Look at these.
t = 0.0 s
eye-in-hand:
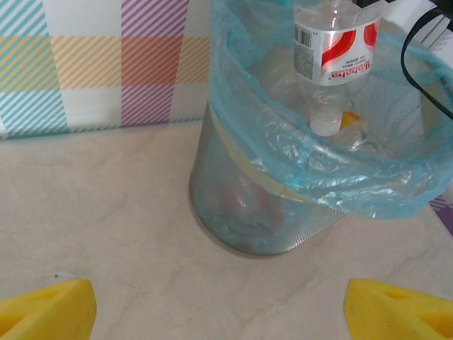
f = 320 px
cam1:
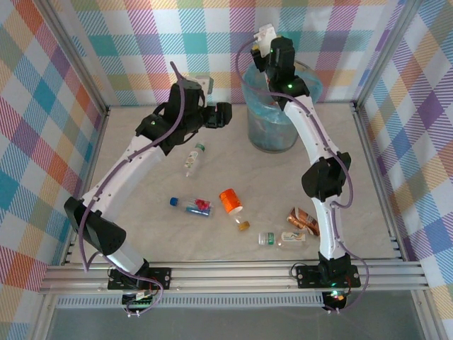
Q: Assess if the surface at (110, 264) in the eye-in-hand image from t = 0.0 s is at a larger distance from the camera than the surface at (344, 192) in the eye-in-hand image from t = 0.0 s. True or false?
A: true
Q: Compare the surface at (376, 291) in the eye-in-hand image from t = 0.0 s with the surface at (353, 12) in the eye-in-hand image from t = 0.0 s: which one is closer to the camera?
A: the surface at (376, 291) in the eye-in-hand image from t = 0.0 s
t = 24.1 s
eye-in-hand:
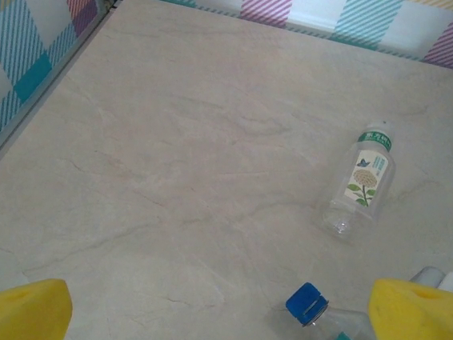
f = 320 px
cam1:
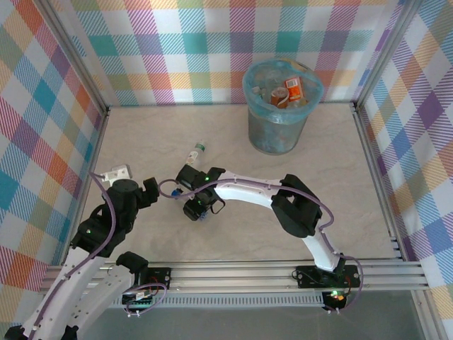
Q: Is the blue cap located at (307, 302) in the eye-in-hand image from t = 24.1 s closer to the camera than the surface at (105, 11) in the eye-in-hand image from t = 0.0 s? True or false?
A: true
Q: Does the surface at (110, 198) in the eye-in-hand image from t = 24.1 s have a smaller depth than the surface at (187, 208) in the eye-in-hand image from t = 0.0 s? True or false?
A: true
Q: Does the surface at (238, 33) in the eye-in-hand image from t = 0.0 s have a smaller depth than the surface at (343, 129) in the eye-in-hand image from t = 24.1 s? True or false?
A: true
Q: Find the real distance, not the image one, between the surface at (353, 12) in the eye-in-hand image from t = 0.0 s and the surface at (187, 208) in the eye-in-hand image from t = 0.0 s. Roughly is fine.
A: 14 inches
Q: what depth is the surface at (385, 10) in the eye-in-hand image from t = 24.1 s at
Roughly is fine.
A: 21 inches
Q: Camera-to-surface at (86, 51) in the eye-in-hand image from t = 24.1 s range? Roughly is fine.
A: 19 inches
